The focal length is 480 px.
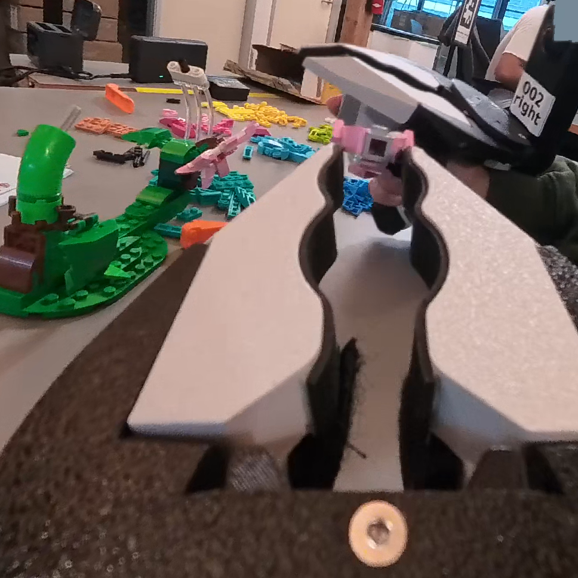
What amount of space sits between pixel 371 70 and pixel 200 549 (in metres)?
0.241

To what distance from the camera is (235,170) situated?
17.01 inches

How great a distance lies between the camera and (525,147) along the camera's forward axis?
27.2cm

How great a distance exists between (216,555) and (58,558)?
0.71 inches

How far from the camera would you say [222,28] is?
4372 mm

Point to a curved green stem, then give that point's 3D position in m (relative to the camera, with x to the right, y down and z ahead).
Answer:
[42, 172], at (-0.098, -0.051, 0.212)

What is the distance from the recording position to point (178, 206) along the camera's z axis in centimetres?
33.1

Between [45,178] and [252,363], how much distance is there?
0.175 meters

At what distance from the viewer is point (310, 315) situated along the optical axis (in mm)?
82

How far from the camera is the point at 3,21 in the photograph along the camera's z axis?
1.935ft

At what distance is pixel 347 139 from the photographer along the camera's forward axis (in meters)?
0.138

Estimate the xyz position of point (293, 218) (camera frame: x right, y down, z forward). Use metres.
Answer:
(0.002, -0.016, 0.102)

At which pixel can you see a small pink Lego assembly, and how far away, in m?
(371,146), 0.137 m

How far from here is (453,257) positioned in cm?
8.8

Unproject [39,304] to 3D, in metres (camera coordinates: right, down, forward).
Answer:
(-0.103, 0.002, 0.233)

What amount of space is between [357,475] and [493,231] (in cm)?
12.0
